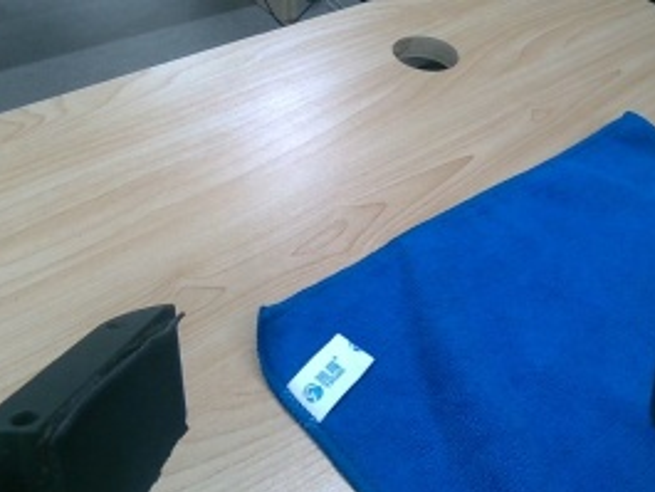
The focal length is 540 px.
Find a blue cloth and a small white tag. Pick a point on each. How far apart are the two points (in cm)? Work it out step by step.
Blue cloth: at (498, 451), depth ≈ 20.8 cm
Small white tag: at (342, 362), depth ≈ 22.8 cm
Difference in the image plane ≈ 6.9 cm
Depth difference = 22.8 − 20.8 = 2.0 cm
Total distance = √(difference in the image plane² + depth difference²) = √(6.9² + 2.0²) = 7.2 cm
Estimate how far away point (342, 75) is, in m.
0.37
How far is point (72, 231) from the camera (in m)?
0.26
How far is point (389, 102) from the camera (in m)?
0.35
